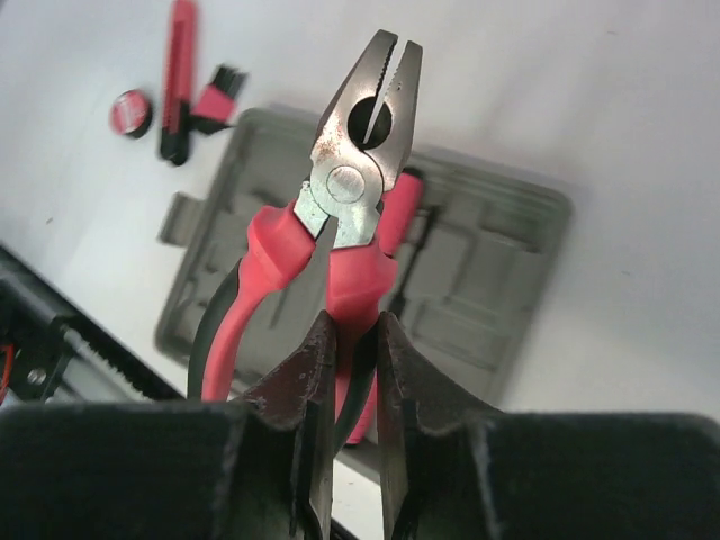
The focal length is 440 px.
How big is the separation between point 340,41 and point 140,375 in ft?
1.056

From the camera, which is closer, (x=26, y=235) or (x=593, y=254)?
(x=593, y=254)

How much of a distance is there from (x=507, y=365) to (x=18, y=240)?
0.489 metres

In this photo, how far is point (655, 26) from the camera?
0.266 m

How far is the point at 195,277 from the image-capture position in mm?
348

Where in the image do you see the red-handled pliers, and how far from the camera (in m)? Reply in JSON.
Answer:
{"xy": [338, 214], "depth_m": 0.123}

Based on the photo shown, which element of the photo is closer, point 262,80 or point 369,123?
point 369,123

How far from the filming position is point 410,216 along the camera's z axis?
287mm

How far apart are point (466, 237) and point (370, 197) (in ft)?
0.544

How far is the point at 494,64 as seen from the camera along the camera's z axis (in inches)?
11.75

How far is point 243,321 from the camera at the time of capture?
14.4cm

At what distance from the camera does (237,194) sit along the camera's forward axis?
35.2 centimetres

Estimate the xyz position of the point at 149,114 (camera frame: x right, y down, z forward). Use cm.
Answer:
(-19.5, -14.1, 39.6)

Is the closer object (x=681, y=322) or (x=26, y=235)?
(x=681, y=322)

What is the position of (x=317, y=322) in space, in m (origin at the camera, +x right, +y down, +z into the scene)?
(-0.013, 0.015, 0.129)

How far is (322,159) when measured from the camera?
11.8 cm

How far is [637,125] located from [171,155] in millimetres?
345

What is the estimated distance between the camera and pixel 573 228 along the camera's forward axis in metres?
0.268
